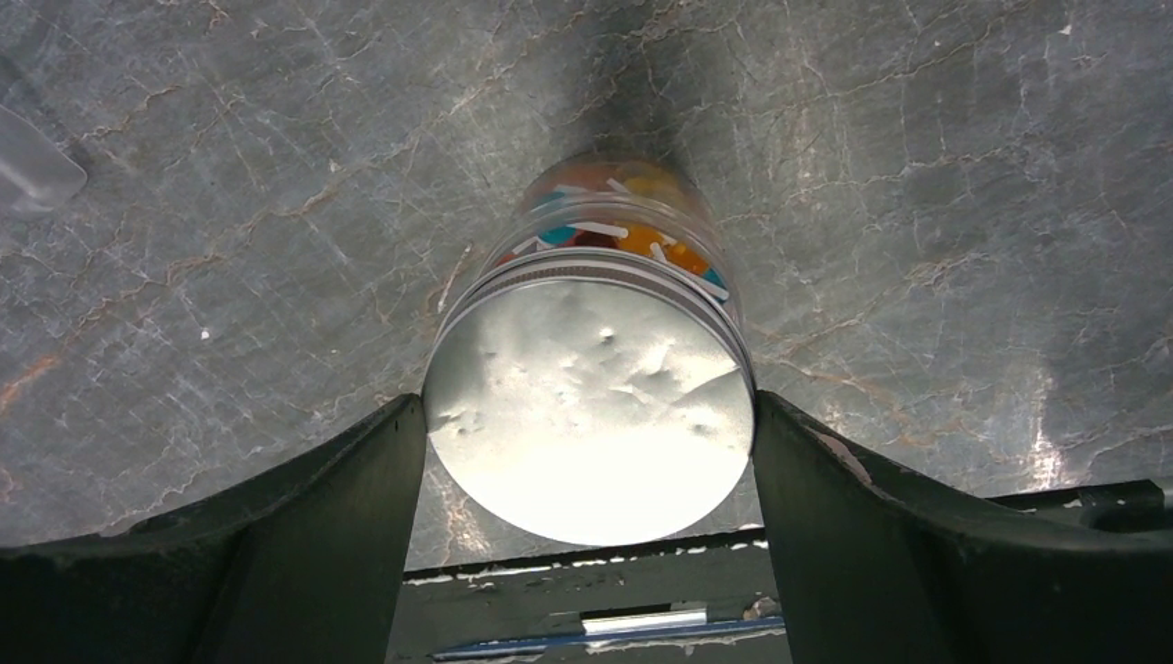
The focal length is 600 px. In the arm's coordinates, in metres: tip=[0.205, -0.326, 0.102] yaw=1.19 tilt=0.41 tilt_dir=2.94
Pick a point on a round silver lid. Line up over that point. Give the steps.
Round silver lid: at (588, 388)
Going straight down, the gripper lands at: (588, 408)
Error right in the picture ≈ 0.001 m
Error up in the picture ≈ 0.010 m
Picture right, in the arm's axes = (cos(yaw), sin(yaw)) = (cos(1.19), sin(1.19)) = (0.372, 0.928)
Picture up, in the arm's axes = (-sin(yaw), cos(yaw)) = (-0.928, 0.372)
Move = error right * picture right + error up * picture up = 0.001 * (0.372, 0.928) + 0.010 * (-0.928, 0.372) = (-0.009, 0.005) m
New position = tip + move = (0.205, -0.326) + (-0.009, 0.005) = (0.196, -0.321) m
Length of the move = sqrt((-0.009)^2 + 0.005^2) = 0.010 m
Lined up already (within 0.02 m)? 0.010 < 0.02, so yes
